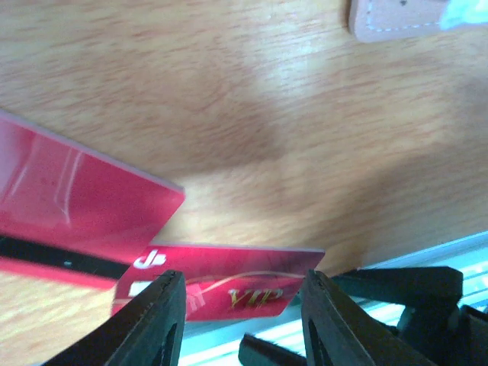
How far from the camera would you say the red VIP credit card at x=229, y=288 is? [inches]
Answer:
about 5.2 in
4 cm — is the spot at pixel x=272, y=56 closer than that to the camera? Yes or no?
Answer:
no
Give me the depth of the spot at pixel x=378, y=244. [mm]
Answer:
about 143 mm
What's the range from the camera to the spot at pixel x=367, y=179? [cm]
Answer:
about 11.1 cm
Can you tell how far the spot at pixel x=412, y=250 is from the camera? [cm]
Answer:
about 15.6 cm
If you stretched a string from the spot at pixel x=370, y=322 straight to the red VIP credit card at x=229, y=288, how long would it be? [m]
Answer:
about 0.080 m
